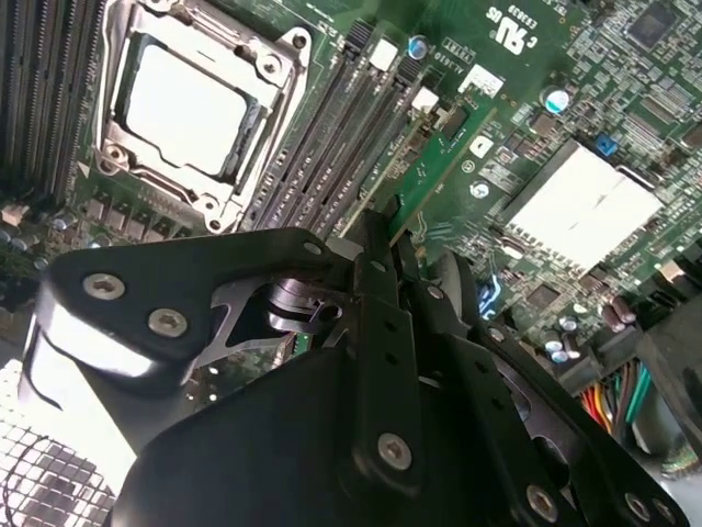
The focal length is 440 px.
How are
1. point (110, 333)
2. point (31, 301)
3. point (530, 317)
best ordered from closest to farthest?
point (110, 333) → point (530, 317) → point (31, 301)

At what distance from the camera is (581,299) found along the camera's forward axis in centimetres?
20.9

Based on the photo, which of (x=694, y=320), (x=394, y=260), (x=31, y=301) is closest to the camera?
(x=394, y=260)

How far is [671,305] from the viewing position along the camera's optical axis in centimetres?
18.8

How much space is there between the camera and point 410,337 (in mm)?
95

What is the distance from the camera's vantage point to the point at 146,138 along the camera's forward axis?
0.185 m

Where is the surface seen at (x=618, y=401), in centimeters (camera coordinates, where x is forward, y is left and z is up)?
(19.9, -12.4, -6.5)

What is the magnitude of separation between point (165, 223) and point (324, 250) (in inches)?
4.91

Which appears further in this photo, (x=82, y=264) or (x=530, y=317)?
(x=530, y=317)

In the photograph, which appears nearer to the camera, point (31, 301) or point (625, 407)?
point (625, 407)

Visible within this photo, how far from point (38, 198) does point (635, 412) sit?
29.5 centimetres

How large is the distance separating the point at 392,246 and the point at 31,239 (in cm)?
20.0

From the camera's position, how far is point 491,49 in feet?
0.512

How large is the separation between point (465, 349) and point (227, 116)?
13.3 cm

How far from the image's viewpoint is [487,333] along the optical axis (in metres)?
0.123

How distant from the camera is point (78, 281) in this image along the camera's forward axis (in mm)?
73

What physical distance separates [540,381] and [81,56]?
0.204 m

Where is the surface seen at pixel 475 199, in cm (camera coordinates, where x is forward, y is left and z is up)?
(18.9, -5.5, 2.6)

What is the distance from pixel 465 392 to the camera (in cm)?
8.7

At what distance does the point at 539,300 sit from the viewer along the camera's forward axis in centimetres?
21.2

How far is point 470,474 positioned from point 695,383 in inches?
5.30

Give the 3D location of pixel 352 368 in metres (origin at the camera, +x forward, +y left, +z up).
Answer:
(0.082, -0.001, -0.020)

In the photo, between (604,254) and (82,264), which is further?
(604,254)
